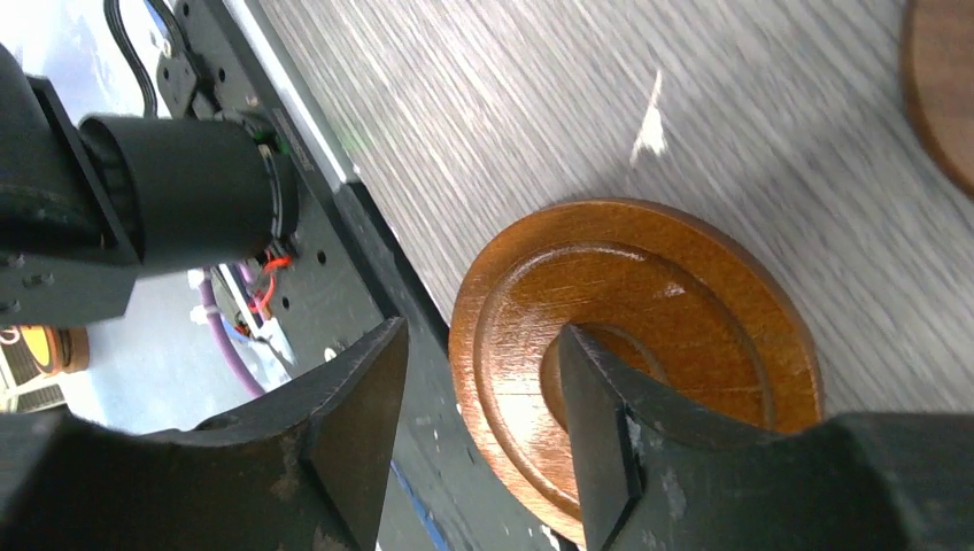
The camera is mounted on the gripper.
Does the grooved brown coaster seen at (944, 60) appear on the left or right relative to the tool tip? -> Right!
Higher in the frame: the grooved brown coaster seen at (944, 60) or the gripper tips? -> In the frame, the grooved brown coaster seen at (944, 60) appears higher than the gripper tips.
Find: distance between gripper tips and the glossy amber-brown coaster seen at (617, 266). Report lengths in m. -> Looks like 0.045 meters.
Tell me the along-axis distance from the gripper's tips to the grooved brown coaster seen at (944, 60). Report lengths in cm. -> 0.6 centimeters or so.
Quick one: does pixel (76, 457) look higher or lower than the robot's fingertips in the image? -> Pixel (76, 457) is lower in the image.
